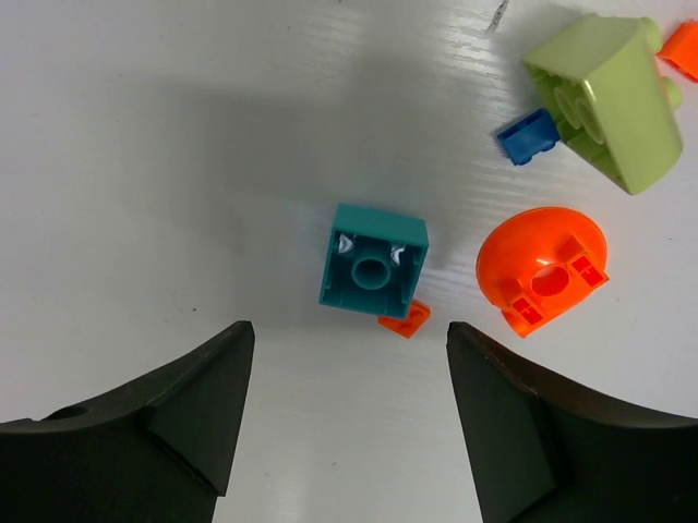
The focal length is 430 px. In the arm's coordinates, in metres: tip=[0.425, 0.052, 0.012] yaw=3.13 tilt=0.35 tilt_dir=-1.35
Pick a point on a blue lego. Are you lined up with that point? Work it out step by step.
Blue lego: pixel (376, 253)
Where the gripper would land: (354, 287)
Error right in the image ≈ 0.009 m
Error up in the image ≈ 0.026 m
Image right, in the arm's axes = (cos(yaw), sin(yaw)) = (cos(3.13), sin(3.13)) = (-1.000, 0.012)
Image up, in the arm's axes = (-sin(yaw), cos(yaw)) = (-0.012, -1.000)
Move = error right · image right + error up · image up = 0.009 · (-1.000, 0.012) + 0.026 · (-0.012, -1.000) = (-0.009, -0.026) m
Target = tip + move = (0.425, 0.052) + (-0.009, -0.026) = (0.416, 0.026) m
Length of the move = √((-0.009)² + (-0.026)²) = 0.028 m
Lined up (within 0.02 m)? 0.028 ≥ 0.02, so no
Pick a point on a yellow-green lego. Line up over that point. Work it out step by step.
Yellow-green lego: pixel (609, 100)
Where the gripper would land: (354, 287)
Error right in the image ≈ 0.058 m
Error up in the image ≈ 0.079 m
Image right, in the arm's axes = (cos(yaw), sin(yaw)) = (cos(3.13), sin(3.13)) = (-1.000, 0.012)
Image up, in the arm's axes = (-sin(yaw), cos(yaw)) = (-0.012, -1.000)
Move = error right · image right + error up · image up = 0.058 · (-1.000, 0.012) + 0.079 · (-0.012, -1.000) = (-0.059, -0.078) m
Target = tip + move = (0.425, 0.052) + (-0.059, -0.078) = (0.366, -0.026) m
Length of the move = √((-0.059)² + (-0.078)²) = 0.098 m
Lined up already (within 0.02 m)? 0.098 ≥ 0.02, so no
